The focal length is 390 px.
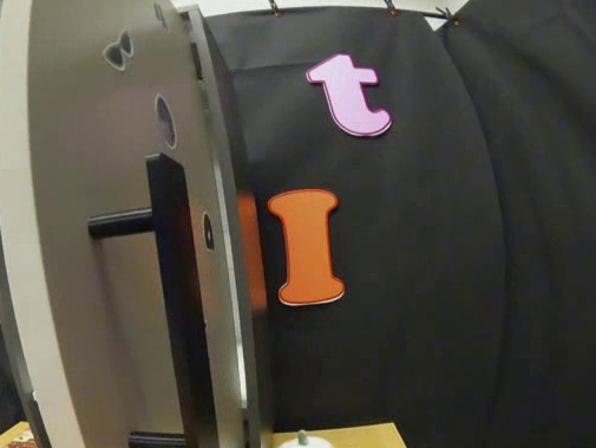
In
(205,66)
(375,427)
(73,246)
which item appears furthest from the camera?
(375,427)

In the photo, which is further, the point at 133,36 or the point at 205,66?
the point at 205,66

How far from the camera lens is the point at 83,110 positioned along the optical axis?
0.125 m

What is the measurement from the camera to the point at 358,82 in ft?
2.423

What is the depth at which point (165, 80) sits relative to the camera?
26.0 cm

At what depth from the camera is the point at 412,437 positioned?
0.706 metres

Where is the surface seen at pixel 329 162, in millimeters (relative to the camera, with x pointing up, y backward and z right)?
(133, -719, 66)

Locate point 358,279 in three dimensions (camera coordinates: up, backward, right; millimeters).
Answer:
(-113, -709, 117)

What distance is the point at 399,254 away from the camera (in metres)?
0.721

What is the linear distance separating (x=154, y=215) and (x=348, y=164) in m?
0.643

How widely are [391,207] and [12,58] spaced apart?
27.22 inches

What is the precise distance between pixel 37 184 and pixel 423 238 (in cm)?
71.9

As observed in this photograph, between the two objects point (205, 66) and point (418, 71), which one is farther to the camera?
point (418, 71)

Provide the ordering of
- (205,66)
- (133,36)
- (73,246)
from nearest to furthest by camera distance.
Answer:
(73,246) < (133,36) < (205,66)

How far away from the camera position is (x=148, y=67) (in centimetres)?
22.3

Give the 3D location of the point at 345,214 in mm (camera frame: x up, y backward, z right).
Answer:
(22, -714, 90)

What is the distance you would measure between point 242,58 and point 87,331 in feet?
2.498

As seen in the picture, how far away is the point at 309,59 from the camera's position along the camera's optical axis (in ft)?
2.430

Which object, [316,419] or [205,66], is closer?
[205,66]

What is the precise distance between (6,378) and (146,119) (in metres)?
0.857

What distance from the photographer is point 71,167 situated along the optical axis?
0.111 m

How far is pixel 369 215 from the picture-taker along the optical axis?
0.719 meters

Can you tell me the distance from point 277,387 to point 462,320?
420mm
